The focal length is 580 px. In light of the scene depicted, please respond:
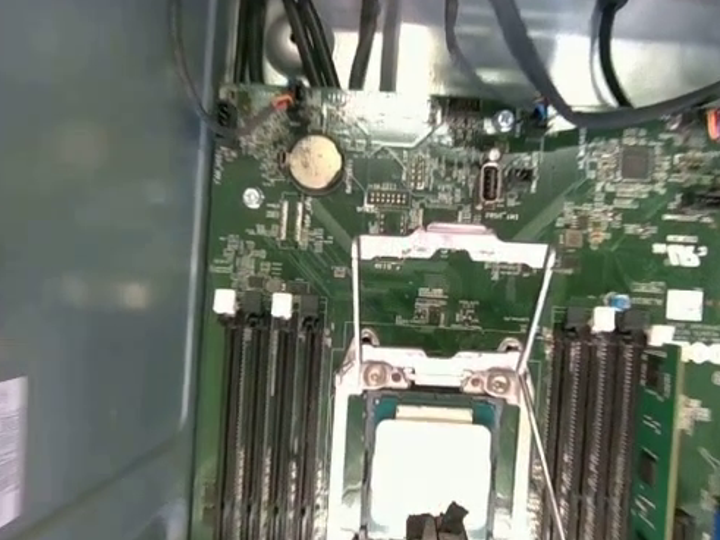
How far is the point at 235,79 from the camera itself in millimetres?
243

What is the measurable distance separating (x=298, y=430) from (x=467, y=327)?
7.6 centimetres

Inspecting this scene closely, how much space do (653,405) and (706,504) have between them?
0.054 meters

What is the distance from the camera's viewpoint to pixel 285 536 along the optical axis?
22.1 cm

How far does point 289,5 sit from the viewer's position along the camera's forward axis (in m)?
0.242

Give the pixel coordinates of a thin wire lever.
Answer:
[538, 439]

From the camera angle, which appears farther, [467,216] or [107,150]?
[467,216]

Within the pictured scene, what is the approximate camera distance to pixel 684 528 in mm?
204

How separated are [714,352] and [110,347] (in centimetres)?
21.3

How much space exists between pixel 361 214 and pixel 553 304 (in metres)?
0.082

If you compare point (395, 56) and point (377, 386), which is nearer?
point (377, 386)

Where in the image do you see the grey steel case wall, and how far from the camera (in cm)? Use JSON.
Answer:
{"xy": [68, 232], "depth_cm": 13.9}

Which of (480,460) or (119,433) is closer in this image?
(119,433)

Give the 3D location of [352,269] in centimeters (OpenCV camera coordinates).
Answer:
(-0.2, 0.0, 22.2)

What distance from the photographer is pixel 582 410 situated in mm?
214

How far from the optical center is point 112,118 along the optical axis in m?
0.157

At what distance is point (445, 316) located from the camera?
0.730ft

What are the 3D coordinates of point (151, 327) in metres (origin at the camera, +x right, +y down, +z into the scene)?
(-0.066, 0.019, 0.190)

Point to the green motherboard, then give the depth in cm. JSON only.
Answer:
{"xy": [638, 232], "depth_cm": 21.9}

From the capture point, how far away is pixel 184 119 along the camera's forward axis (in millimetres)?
208
